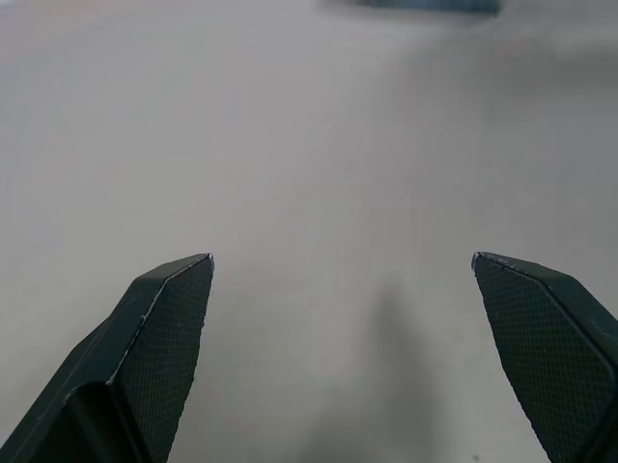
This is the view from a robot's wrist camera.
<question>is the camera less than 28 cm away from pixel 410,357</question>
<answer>Yes.</answer>
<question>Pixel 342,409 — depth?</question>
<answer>Roughly 11.6 cm.</answer>
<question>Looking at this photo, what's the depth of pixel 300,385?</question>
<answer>That's 11.9 cm.</answer>
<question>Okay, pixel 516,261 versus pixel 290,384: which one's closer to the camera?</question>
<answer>Pixel 516,261 is closer to the camera.</answer>
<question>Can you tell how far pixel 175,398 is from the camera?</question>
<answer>7.4 cm, roughly.</answer>
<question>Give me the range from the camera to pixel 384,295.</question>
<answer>Around 14.1 cm.</answer>
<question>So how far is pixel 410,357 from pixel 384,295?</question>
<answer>Roughly 2.4 cm in a straight line.</answer>
